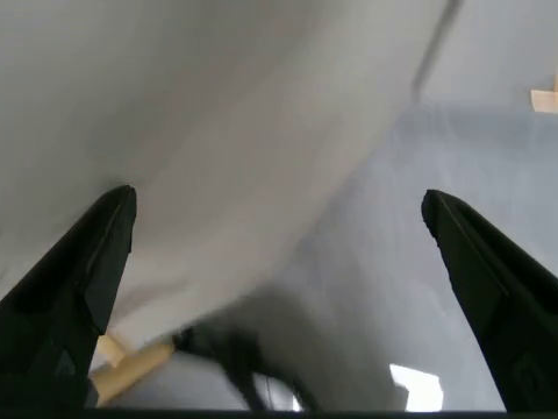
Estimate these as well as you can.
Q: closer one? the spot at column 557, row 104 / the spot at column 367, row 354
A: the spot at column 557, row 104
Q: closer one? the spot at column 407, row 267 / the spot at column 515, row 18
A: the spot at column 515, row 18
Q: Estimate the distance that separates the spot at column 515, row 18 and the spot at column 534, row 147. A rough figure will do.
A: 0.36 m
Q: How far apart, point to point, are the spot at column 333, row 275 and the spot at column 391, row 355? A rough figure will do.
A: 0.17 m
